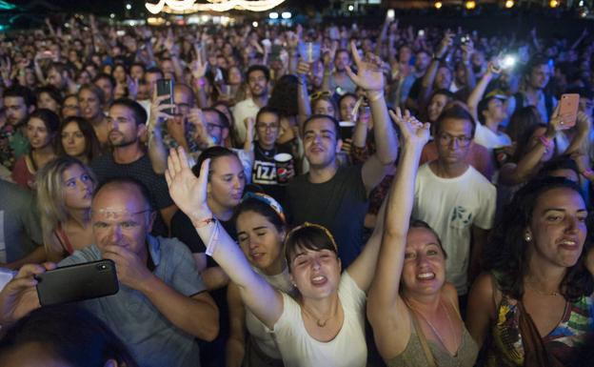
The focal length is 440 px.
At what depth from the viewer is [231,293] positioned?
213 centimetres

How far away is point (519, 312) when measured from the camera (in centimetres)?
193

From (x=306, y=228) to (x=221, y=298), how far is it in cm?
84

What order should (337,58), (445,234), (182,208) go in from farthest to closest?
1. (337,58)
2. (445,234)
3. (182,208)

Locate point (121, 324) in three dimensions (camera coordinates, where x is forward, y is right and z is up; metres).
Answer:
(1.76, -0.70, -0.56)

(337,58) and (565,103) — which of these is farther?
(337,58)

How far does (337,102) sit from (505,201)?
241 centimetres

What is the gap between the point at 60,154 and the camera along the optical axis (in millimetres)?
3588

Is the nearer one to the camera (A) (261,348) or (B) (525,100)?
(A) (261,348)

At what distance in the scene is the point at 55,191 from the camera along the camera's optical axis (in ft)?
7.93

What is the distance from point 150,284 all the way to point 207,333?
352mm

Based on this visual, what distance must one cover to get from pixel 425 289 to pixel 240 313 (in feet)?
2.89

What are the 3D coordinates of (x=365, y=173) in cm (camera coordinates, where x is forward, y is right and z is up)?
(271, 42, 6)

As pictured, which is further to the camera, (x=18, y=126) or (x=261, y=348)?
(x=18, y=126)

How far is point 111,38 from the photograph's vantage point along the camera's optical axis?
13844 mm

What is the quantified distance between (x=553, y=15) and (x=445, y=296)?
61.1ft

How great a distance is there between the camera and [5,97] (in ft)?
15.1

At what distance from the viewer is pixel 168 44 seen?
656 cm

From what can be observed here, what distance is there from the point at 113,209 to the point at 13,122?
343 cm

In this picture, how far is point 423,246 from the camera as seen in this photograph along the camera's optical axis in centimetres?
196

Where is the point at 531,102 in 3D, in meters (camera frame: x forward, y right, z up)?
(5.10, 2.70, 0.93)

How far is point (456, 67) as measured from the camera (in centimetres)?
727

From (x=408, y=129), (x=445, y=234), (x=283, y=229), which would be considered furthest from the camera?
(x=445, y=234)
